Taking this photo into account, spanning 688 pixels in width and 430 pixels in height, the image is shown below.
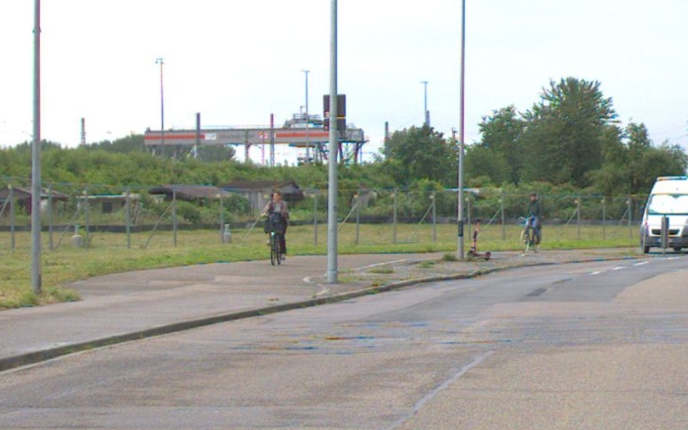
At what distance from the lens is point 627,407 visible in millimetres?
21504

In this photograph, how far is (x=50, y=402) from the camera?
2198 centimetres

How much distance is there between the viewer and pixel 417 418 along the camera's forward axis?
2009 cm

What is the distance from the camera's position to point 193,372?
2521 centimetres

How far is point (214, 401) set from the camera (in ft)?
71.7

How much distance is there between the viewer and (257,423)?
776 inches

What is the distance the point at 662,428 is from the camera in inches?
763

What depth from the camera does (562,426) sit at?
64.3 feet

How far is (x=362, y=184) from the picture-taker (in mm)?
55361
